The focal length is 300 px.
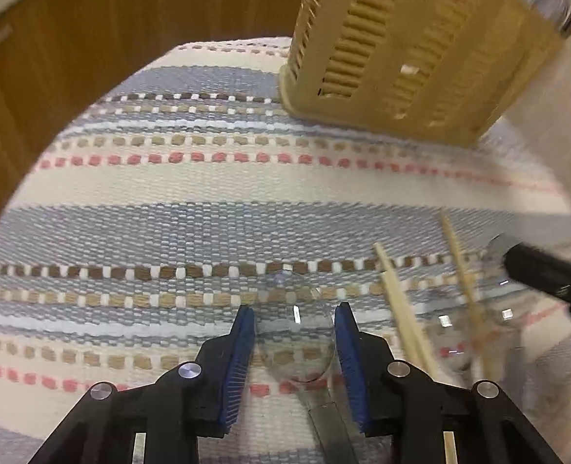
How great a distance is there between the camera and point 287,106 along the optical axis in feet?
0.64

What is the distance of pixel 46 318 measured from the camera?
0.11 metres

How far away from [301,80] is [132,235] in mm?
135

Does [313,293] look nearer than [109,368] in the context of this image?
No

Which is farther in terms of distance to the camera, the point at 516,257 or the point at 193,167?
the point at 193,167

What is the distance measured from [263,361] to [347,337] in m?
0.05

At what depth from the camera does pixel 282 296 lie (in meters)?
0.14

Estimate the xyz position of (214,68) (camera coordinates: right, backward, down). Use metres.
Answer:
(-0.056, -0.206, -0.128)

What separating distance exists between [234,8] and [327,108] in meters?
0.96

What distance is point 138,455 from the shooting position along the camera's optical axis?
8.8cm

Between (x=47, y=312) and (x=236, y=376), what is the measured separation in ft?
0.35

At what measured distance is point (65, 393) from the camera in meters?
0.10

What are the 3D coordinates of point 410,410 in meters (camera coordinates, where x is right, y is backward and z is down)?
(0.031, -0.061, 0.045)

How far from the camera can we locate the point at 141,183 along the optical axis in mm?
152

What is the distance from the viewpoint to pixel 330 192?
0.17 meters

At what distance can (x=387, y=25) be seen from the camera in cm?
13.2

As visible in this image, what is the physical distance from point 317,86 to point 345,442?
0.661 ft

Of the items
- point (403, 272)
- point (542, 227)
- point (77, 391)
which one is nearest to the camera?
point (77, 391)

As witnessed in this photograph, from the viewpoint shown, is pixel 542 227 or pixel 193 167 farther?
pixel 542 227

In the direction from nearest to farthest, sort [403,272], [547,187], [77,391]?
[77,391] < [403,272] < [547,187]

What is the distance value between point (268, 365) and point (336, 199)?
0.325 ft

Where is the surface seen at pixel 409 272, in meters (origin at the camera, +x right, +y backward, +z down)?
(0.071, -0.160, 0.023)

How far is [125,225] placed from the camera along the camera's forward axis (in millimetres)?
140
